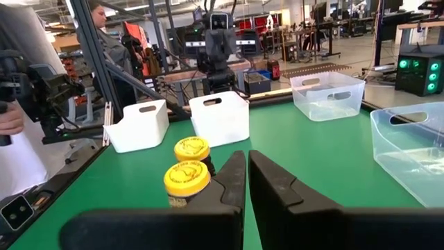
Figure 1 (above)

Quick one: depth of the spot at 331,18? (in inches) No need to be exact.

181

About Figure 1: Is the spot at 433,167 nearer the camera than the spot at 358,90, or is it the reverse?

spot at 433,167

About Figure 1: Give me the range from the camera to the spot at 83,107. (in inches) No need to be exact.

122

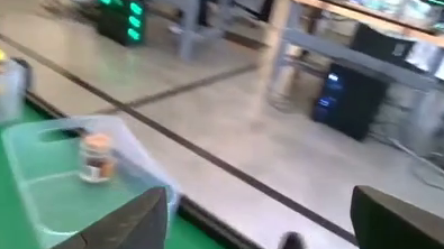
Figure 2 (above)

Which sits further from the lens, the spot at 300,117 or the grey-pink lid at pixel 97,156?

spot at 300,117

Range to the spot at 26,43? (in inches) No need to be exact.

126

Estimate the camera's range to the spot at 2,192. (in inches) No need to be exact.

17

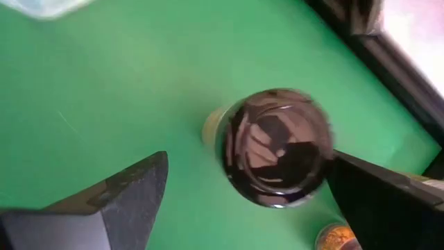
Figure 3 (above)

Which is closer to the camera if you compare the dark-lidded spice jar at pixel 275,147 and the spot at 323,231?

dark-lidded spice jar at pixel 275,147

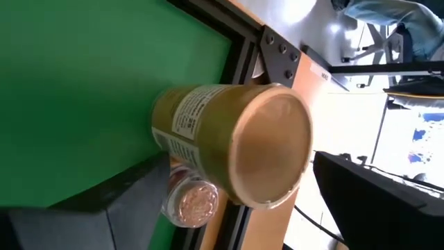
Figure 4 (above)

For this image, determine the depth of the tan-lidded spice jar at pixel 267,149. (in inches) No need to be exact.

4

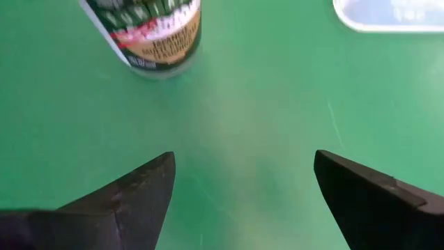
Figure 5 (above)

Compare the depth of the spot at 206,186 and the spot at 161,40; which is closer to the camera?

spot at 161,40

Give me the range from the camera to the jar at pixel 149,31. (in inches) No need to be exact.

4

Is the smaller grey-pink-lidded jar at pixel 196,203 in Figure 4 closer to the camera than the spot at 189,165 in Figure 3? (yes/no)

Yes.

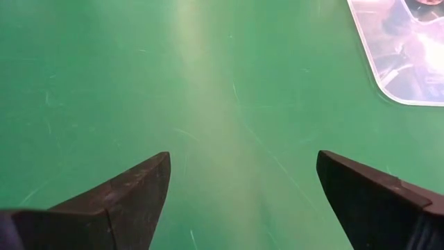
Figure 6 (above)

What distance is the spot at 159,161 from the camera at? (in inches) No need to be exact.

4

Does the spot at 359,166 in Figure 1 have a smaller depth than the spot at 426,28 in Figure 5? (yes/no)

No.

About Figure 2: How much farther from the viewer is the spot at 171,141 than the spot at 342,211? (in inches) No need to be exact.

12

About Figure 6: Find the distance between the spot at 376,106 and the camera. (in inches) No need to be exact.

8

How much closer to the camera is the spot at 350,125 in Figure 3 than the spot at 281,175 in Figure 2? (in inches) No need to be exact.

75

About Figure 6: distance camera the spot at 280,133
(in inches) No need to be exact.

7

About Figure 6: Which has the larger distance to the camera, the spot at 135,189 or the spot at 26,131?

spot at 26,131

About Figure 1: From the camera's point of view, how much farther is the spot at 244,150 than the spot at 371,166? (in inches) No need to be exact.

6

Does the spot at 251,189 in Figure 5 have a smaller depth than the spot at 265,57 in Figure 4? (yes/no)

Yes.

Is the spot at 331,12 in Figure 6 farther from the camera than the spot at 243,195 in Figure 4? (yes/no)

Yes.

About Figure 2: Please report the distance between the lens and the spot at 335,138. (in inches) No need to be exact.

105

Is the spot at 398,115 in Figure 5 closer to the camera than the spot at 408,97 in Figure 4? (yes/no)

Yes.

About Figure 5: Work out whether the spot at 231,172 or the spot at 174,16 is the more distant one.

spot at 231,172

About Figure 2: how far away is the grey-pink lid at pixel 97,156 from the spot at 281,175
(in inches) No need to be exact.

68

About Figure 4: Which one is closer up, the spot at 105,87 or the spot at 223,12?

spot at 105,87

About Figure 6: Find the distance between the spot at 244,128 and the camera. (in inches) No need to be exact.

7

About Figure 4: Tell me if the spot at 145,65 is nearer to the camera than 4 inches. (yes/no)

No.

